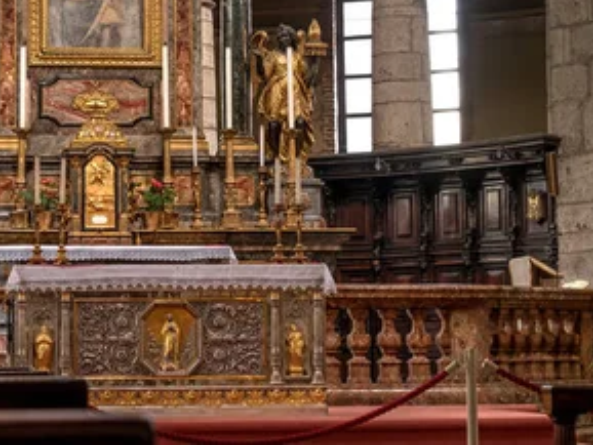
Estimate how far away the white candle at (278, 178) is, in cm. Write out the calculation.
Endpoints: (277, 158), (278, 205)
Real span ≈ 36.0 cm
Apparent span = √((278 - 277)² + (205 - 158)²) = 47 px
Focal length ≈ 1900 px
Distance from the camera = focal length · real span / apparent span = 1900 · 36.0 / 47 = 1455.3 cm
